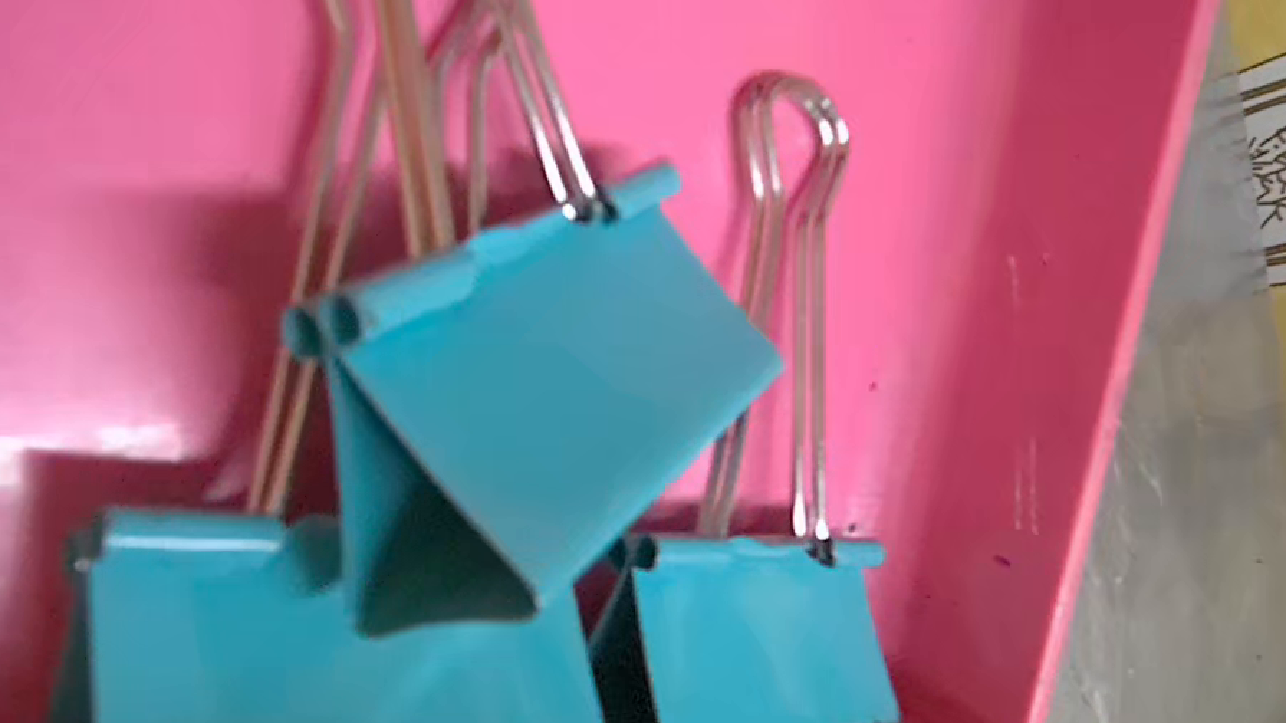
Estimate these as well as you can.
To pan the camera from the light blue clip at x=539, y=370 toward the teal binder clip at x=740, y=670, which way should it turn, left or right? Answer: right
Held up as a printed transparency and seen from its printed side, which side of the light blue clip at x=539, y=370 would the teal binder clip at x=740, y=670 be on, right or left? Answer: right
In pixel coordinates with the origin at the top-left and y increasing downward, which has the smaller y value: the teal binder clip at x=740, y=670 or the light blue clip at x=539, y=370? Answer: the light blue clip
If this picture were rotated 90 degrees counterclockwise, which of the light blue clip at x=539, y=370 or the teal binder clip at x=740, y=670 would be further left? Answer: the light blue clip
